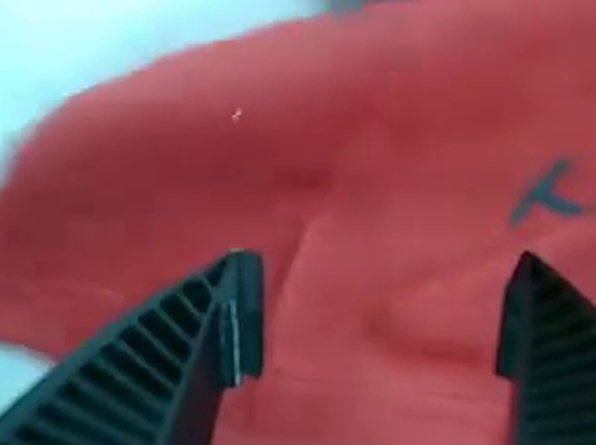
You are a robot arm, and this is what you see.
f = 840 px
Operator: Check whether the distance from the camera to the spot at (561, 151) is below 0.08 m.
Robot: no
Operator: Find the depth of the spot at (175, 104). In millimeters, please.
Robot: 138 mm
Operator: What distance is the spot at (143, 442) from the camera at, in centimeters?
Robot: 9 cm
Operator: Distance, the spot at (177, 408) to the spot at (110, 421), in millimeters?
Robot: 8 mm
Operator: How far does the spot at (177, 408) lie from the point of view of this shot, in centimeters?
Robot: 10 cm
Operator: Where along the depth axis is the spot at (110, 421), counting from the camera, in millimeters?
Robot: 95 mm
